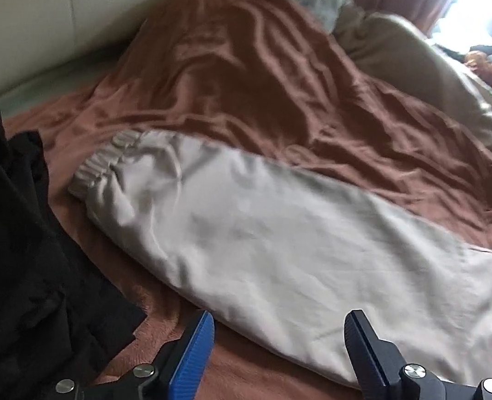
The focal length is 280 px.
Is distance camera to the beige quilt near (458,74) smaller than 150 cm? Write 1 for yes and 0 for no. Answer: 1
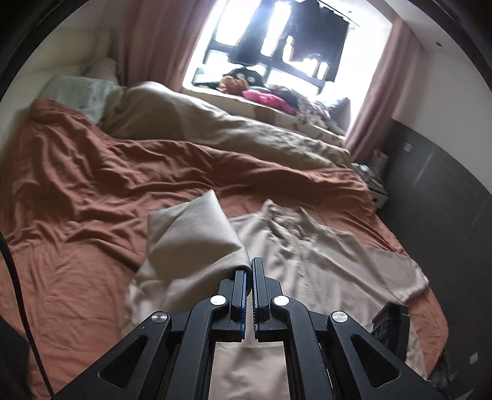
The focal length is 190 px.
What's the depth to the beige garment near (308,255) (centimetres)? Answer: approximately 46.6 cm
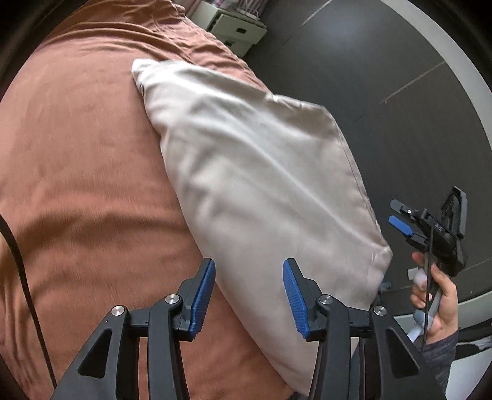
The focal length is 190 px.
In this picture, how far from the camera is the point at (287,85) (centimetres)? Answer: approximately 98.6 cm
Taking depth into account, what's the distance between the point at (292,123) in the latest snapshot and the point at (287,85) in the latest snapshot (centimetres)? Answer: approximately 103.7 cm
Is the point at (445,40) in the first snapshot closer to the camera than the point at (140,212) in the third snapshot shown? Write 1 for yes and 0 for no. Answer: 0
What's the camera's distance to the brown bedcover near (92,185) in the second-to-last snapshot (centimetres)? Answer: approximately 38.9 cm
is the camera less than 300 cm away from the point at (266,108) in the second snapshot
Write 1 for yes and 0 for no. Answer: 1
